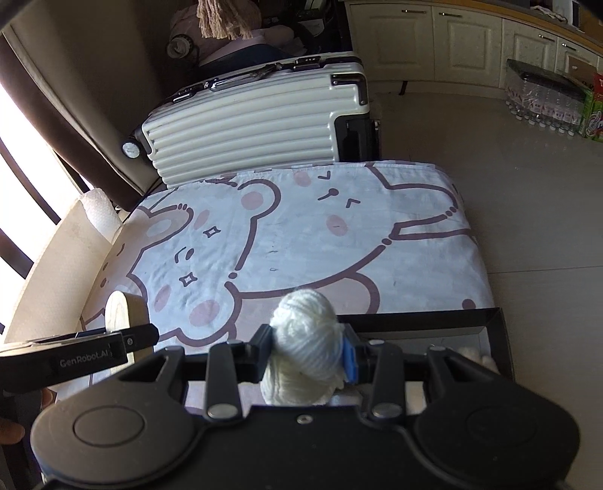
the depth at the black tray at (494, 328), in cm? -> Approx. 25 cm.
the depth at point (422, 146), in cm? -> Approx. 82 cm.
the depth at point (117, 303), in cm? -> Approx. 20 cm.
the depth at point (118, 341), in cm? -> Approx. 13 cm.
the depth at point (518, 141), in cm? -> Approx. 77 cm.
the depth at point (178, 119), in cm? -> Approx. 46 cm.
